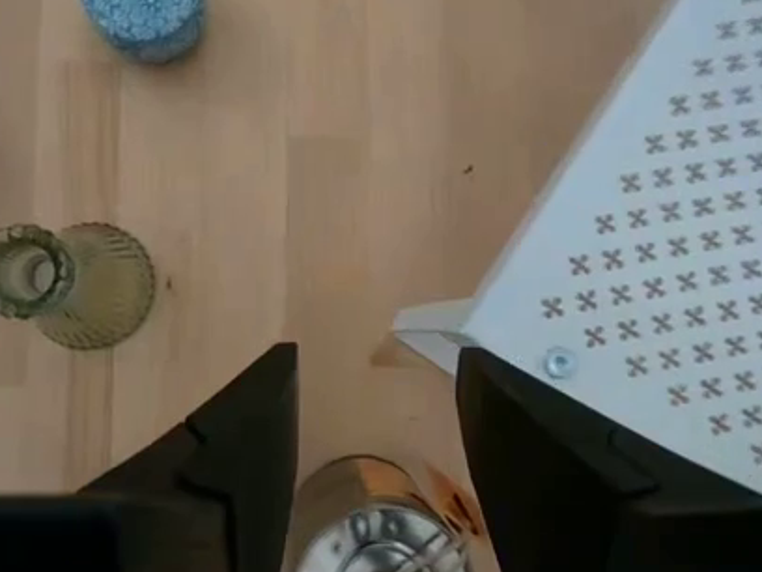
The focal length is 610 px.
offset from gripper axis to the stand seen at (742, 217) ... Right by 12.3 cm, up by 0.4 cm
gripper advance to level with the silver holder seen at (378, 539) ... 9.3 cm
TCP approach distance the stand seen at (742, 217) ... 9.2 cm
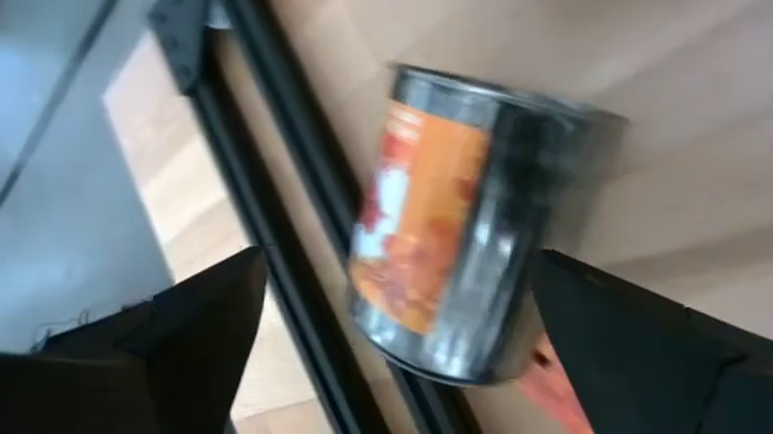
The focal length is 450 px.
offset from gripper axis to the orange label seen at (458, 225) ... Right by 1.9 cm, up by 0.2 cm
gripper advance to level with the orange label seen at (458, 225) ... 2.1 cm
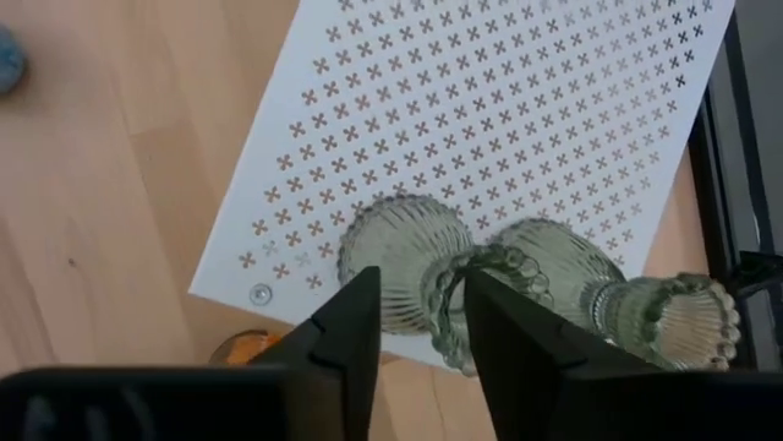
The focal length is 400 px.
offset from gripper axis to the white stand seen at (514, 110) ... Right by 5.5 cm, up by 3.6 cm
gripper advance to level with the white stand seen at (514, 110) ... 11.9 cm
